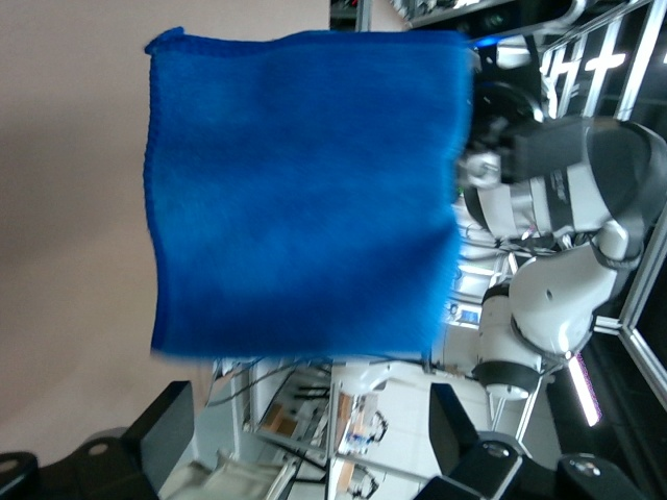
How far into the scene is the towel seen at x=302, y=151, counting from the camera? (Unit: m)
That's 0.127 m.
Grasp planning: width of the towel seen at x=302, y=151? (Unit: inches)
My estimate is 3.9 in.
